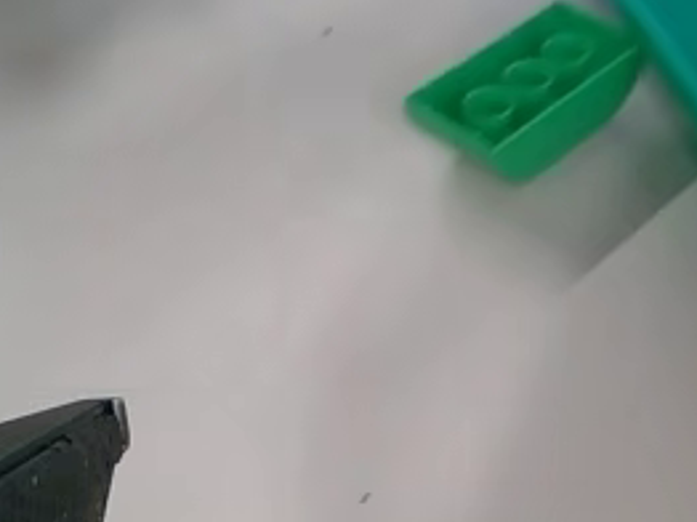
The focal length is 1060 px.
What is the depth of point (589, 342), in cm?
23.6
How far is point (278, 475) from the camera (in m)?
0.216
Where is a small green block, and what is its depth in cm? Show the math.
Location: (552, 81)
Endpoints: (499, 41), (569, 151)
Size in pixels = √((569 - 499)² + (151 - 41)²) = 130 px
Physical size ≈ 3.5 cm
Distance = focal length × physical size / size in pixels = 1060 × 3.5 / 130 = 28.5 cm
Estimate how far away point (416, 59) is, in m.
0.307
